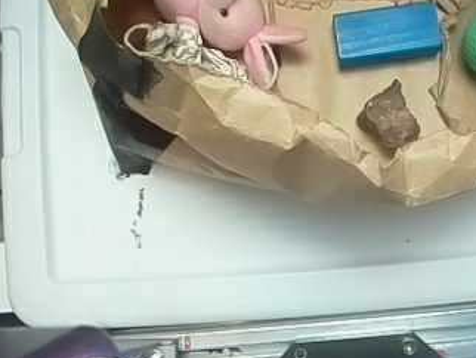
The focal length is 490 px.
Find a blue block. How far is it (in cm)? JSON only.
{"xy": [388, 33], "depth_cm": 28.5}
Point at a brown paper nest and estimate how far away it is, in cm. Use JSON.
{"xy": [290, 142], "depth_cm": 18.9}
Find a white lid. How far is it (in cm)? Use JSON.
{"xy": [336, 246], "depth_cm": 28.9}
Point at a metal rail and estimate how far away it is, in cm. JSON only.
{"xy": [246, 351], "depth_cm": 28.5}
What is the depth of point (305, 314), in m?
0.286
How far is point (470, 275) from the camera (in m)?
0.287
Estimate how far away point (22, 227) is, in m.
0.290
